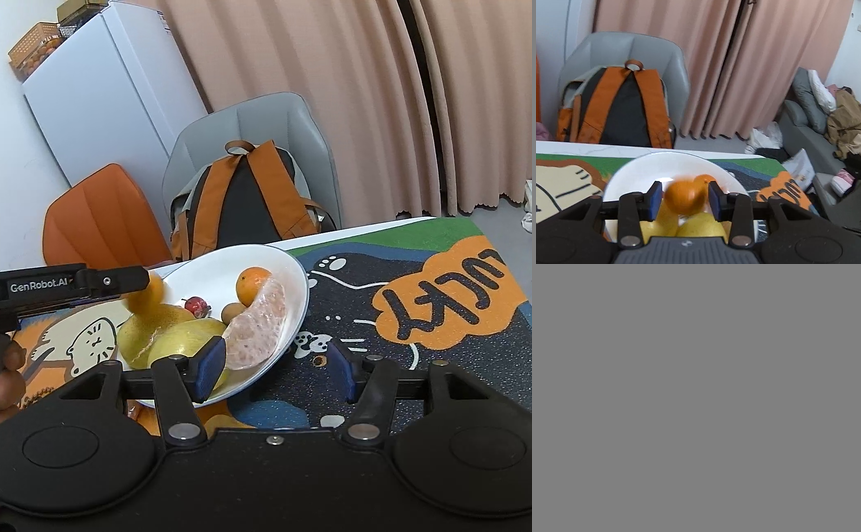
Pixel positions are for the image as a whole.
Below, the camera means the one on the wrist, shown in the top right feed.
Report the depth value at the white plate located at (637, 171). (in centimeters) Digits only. 26.2
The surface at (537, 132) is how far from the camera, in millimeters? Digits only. 611
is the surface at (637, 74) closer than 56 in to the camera Yes
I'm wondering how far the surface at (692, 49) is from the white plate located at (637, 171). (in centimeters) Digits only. 124.1
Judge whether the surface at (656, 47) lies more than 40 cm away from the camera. Yes
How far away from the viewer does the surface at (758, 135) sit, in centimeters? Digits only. 191.5
